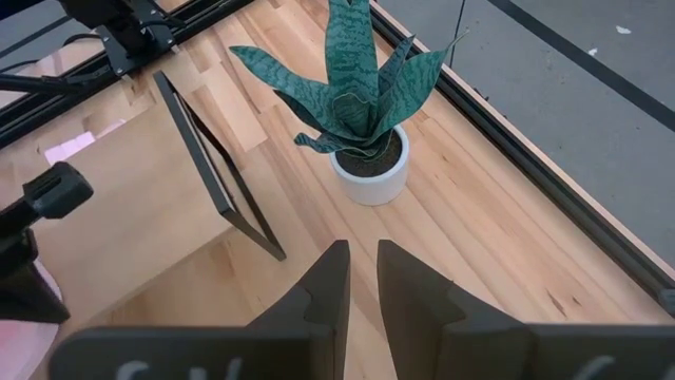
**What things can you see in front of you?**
Potted plant, dark-edged frame, tabletop, black rails, pink items, gripper jaws

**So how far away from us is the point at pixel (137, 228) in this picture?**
34.1 centimeters.

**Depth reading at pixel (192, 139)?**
33.5 centimeters.

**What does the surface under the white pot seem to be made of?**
Light wood

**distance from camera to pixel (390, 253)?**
9.4 centimeters.

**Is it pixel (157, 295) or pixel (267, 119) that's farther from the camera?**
Pixel (267, 119).

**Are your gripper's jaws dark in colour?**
Yes, the jaws at the bottom of the view are dark.

